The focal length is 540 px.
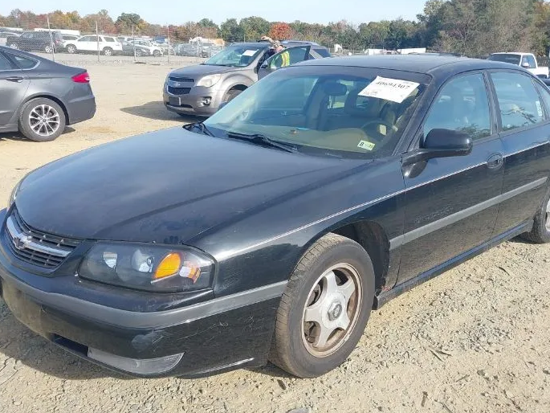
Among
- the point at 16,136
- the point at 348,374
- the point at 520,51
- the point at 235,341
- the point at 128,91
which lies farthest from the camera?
the point at 520,51

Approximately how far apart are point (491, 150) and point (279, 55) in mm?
7999

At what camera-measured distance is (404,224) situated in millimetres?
3047

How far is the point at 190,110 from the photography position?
10.5m

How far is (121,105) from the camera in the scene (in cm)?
1290

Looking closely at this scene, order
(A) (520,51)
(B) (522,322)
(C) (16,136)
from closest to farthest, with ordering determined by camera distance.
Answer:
1. (B) (522,322)
2. (C) (16,136)
3. (A) (520,51)

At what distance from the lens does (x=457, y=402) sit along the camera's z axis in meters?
2.62

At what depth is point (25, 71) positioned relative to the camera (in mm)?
8170

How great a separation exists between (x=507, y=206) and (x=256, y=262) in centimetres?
234

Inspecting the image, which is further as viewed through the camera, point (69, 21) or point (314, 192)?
point (69, 21)

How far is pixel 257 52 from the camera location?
1148 centimetres

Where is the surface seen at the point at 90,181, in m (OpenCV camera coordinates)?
(-0.97, -0.13, 2.91)

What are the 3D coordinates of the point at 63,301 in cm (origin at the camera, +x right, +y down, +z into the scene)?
(-89, 40, 234)

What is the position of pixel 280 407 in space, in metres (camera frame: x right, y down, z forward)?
(0.03, 0.96, 2.58)

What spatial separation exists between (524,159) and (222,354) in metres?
2.77

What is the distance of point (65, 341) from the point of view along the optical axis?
8.17 ft

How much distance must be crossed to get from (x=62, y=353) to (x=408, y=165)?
2145mm

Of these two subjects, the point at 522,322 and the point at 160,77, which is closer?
the point at 522,322

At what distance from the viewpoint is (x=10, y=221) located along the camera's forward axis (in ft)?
9.55

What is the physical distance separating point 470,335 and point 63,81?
7403 millimetres

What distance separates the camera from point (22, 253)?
8.64 ft

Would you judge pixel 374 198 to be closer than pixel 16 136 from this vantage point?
Yes

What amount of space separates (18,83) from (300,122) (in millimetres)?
6039
